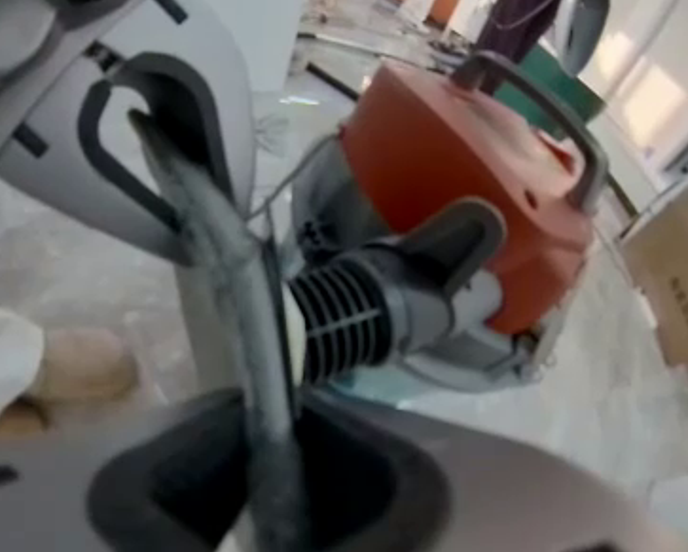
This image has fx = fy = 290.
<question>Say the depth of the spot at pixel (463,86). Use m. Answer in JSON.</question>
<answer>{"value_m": 0.200}</answer>
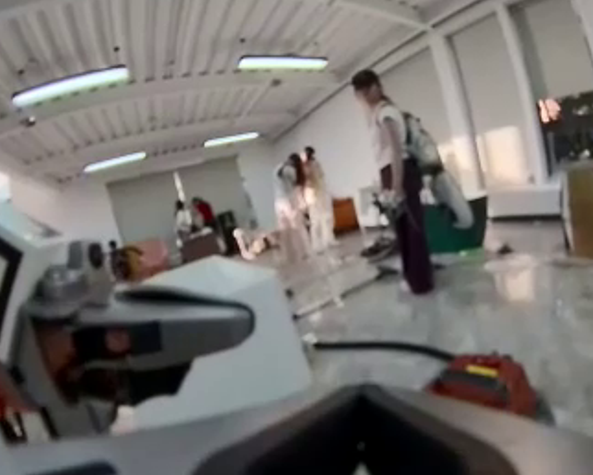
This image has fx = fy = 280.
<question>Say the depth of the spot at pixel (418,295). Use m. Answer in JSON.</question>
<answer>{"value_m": 1.760}</answer>
